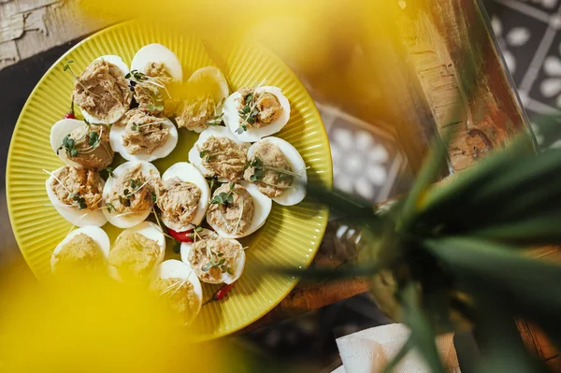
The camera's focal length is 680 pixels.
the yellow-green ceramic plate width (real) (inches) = 10
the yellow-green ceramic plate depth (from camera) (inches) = 22
